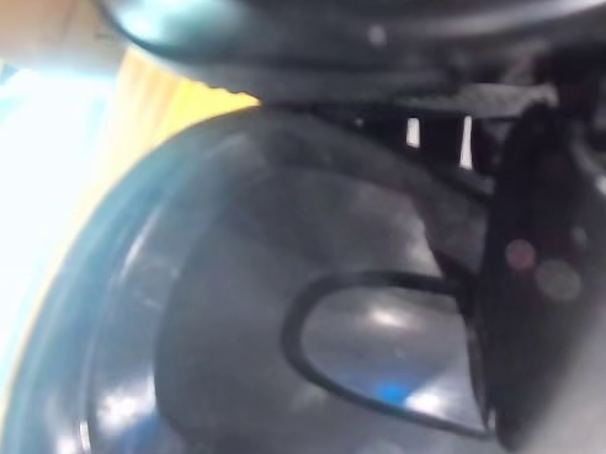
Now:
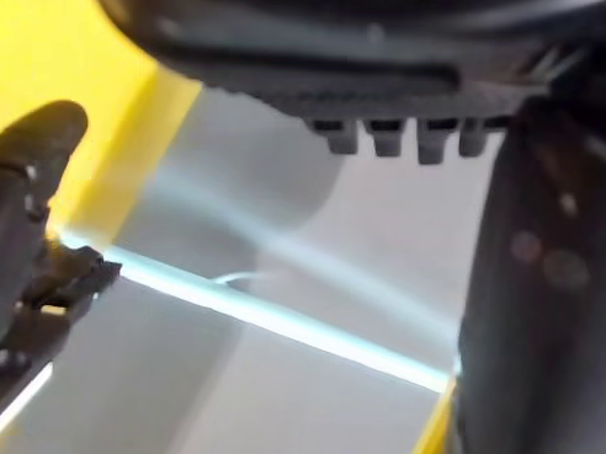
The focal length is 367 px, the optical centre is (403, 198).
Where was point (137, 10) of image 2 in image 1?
on the gripper
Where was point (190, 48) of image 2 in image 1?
on the gripper
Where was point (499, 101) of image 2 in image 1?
on the gripper
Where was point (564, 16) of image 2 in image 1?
on the gripper
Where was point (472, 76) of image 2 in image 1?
on the gripper
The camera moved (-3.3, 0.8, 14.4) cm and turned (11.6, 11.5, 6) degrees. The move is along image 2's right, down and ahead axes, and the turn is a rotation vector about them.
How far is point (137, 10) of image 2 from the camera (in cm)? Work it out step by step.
Same point in image 1: it moves with the camera, so can't triangulate
Estimated depth ≈ 4.6 cm
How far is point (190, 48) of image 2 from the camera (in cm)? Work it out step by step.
Same point in image 1: it moves with the camera, so can't triangulate
Estimated depth ≈ 5.0 cm
